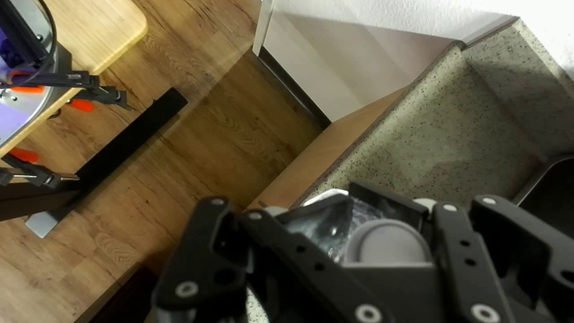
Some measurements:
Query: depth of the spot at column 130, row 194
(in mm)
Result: 1221mm.
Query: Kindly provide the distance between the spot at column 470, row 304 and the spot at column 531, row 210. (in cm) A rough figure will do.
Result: 51cm.
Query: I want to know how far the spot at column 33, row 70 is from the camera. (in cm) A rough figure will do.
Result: 44cm.
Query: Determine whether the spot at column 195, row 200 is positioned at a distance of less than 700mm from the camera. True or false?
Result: False.
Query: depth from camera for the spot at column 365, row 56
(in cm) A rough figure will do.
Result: 78cm.
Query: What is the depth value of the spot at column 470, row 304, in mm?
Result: 72mm.
